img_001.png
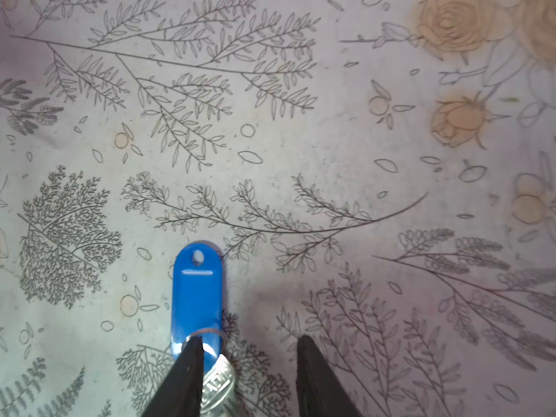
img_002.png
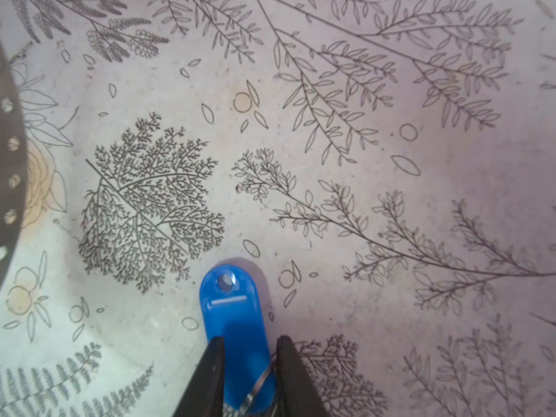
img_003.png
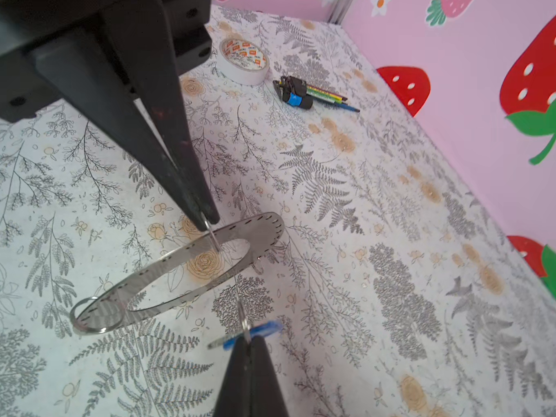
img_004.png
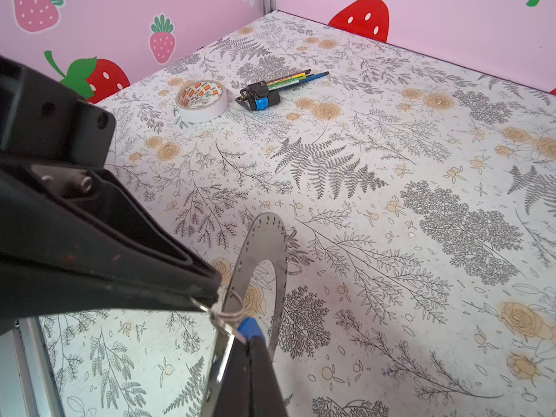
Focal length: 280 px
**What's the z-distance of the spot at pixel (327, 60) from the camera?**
I'd say 548 millimeters.

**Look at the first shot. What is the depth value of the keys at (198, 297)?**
Roughly 114 millimeters.

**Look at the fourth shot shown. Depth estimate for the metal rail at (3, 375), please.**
Its depth is about 251 millimeters.

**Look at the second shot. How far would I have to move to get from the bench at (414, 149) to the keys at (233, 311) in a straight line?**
~85 millimeters

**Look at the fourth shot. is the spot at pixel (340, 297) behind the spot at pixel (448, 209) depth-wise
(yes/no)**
No.

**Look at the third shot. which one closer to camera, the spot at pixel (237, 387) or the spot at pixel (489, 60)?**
It looks like the spot at pixel (237, 387) is nearer.

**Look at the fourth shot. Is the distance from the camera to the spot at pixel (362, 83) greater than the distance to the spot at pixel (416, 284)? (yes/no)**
Yes.

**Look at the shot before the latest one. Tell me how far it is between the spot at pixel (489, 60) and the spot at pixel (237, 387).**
It comes to 674 millimeters.

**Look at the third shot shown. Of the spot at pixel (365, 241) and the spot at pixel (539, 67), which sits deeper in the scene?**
The farther one is the spot at pixel (539, 67).

